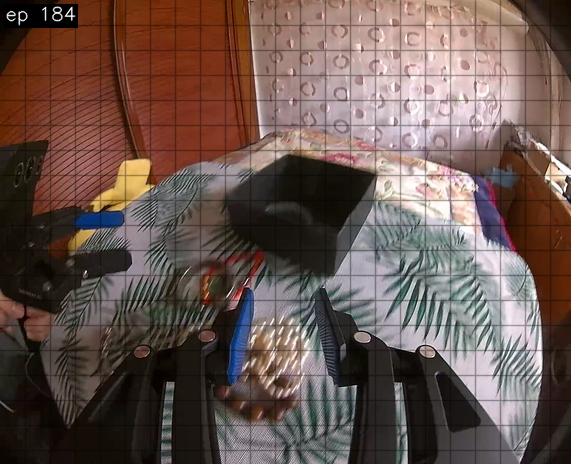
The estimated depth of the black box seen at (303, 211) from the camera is 26.6 centimetres.
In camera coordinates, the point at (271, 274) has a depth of 21.4 centimetres.
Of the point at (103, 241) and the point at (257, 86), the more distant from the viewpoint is the point at (257, 86).
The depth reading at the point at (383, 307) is 17.4 centimetres.
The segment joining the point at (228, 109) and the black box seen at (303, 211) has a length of 116.4 centimetres.
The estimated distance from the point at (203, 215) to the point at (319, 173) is 17.0 centimetres.
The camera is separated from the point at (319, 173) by 27.8 centimetres.
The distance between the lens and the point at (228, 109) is 110.0 centimetres.
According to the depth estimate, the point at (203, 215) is 29.5 centimetres from the camera.
